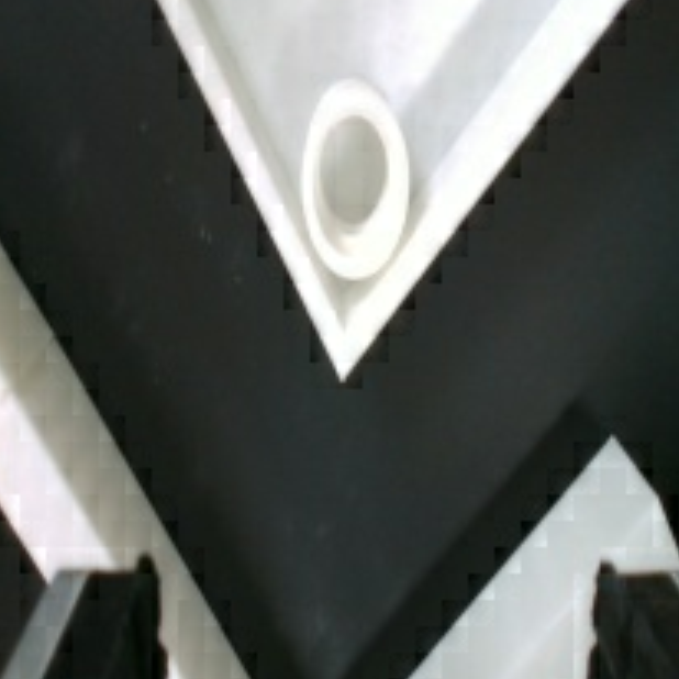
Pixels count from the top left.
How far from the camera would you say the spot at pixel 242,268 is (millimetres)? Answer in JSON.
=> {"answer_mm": 186}
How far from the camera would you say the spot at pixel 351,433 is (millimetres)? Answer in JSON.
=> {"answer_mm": 198}
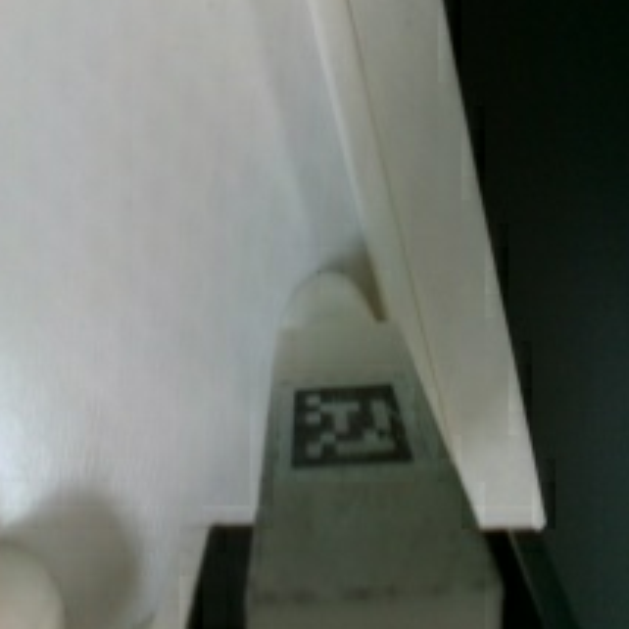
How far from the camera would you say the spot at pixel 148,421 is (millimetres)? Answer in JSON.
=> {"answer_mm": 147}
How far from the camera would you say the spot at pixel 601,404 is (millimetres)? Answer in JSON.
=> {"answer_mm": 157}
